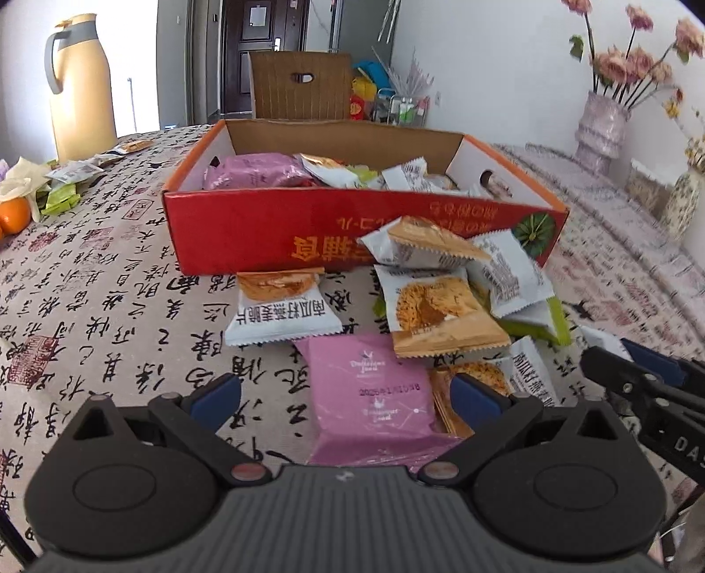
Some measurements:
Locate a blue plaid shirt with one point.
not in this picture
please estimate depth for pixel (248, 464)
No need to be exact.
approximately 62 mm
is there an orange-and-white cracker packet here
yes
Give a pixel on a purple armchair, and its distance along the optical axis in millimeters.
no purple armchair in this image
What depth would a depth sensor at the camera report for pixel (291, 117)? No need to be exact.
approximately 1068 mm
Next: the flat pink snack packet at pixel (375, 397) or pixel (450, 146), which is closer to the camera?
the flat pink snack packet at pixel (375, 397)
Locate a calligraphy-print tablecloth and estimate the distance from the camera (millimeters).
(102, 300), 199 mm
